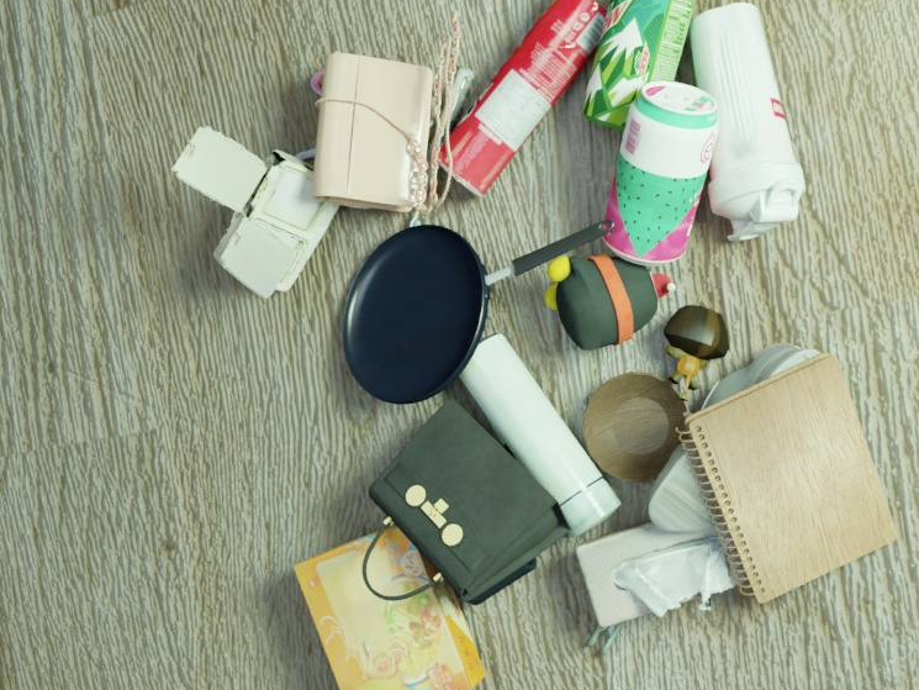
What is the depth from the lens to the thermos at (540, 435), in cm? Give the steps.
Edges: (475, 348), (600, 523)
Physical span parallel to the image plane ≈ 23.0 cm
Span in pixels = √((600 − 475)² + (523 − 348)²) = 215 px
Focal length ≈ 1130 px
Distance = focal length × physical span ÷ span in pixels = 1130 × 23.0 ÷ 215 = 120.9 cm
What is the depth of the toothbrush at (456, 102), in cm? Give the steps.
Edges: (467, 67), (416, 226)
Physical span parallel to the image plane ≈ 18.4 cm
Span in pixels = √((467 − 416)² + (226 − 67)²) = 167 px
Distance = focal length × physical span ÷ span in pixels = 1130 × 18.4 ÷ 167 = 124.5 cm
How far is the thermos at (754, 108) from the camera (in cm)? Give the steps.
Edges: (707, 10), (767, 232)
Physical span parallel to the image plane ≈ 23.0 cm
Span in pixels = √((767 − 707)² + (232 − 10)²) = 230 px
Distance = focal length × physical span ÷ span in pixels = 1130 × 23.0 ÷ 230 = 113.0 cm
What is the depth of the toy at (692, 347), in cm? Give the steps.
Edges: (687, 305), (687, 399)
Physical span parallel to the image plane ≈ 9.8 cm
Span in pixels = 399 − 305 = 94 px
Distance = focal length × physical span ÷ span in pixels = 1130 × 9.8 ÷ 94 = 117.8 cm
